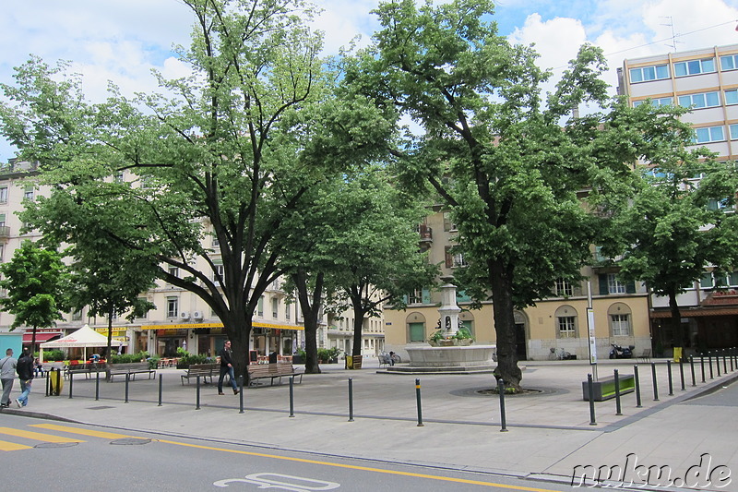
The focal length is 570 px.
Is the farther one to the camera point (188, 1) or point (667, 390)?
point (188, 1)

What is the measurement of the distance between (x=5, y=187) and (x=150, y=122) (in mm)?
50801

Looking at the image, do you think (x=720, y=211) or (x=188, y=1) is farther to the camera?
(x=720, y=211)

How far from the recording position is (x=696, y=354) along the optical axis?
36344 mm

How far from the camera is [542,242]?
16344mm

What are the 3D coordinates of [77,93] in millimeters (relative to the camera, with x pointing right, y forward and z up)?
(-11013, 21500, 5759)

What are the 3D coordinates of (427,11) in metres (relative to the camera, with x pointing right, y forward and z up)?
(1.68, 16.34, 6.74)

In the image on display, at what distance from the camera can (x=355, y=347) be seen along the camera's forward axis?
37094 mm

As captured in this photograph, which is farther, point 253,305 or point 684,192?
point 684,192

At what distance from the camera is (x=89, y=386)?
25438 millimetres

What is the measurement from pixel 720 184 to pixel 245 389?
25.8 meters

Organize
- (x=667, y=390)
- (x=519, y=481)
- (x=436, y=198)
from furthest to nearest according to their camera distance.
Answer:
(x=436, y=198)
(x=667, y=390)
(x=519, y=481)

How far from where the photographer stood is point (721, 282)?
32.4m

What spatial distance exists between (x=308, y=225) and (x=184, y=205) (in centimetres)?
509

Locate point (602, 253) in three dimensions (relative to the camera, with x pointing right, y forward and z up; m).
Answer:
(7.02, 17.06, -0.22)

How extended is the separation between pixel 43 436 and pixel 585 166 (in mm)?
14147

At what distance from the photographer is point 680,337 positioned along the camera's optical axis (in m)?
29.9

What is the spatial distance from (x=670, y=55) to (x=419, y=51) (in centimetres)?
3948

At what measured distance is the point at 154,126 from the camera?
18828 millimetres

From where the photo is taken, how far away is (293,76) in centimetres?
1992

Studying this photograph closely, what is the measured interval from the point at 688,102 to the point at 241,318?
41.9 m

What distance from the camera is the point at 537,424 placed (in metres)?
11.0

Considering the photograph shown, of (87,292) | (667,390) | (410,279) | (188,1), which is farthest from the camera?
(410,279)
